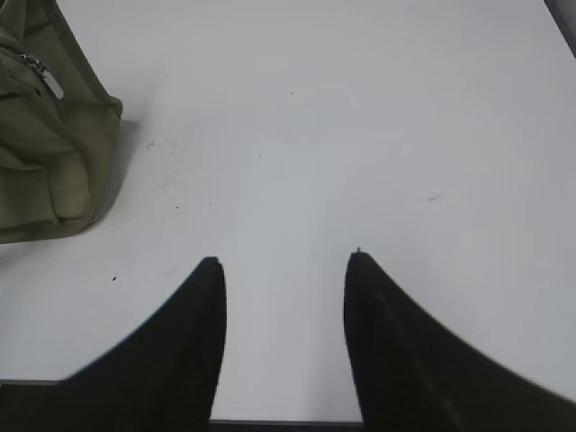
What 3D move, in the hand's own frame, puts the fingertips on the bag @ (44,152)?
Move 7.6 in left, 1.6 in down and 9.9 in forward.

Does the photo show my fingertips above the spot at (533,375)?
Yep.

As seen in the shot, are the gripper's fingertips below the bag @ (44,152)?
Yep.

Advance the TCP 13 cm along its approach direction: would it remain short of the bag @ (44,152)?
Yep

